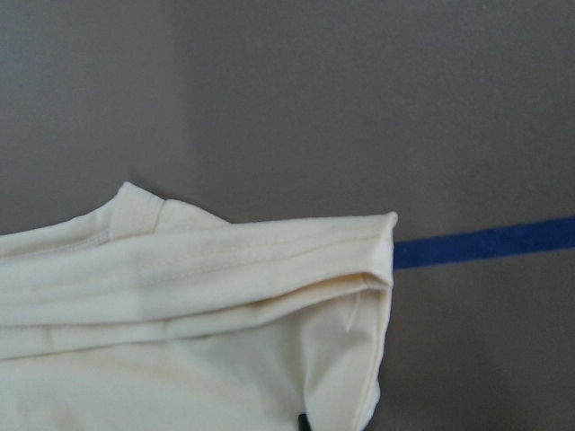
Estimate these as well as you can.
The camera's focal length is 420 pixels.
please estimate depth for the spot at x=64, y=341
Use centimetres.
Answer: 18.9 centimetres
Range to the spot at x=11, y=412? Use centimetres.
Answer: 20.1 centimetres
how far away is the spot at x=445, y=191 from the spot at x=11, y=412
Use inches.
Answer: 8.8 inches
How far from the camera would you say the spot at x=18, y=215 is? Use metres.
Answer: 0.210 metres
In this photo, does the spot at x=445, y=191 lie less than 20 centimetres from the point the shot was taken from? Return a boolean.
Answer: true
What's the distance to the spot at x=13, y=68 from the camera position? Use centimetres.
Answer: 20.5 centimetres
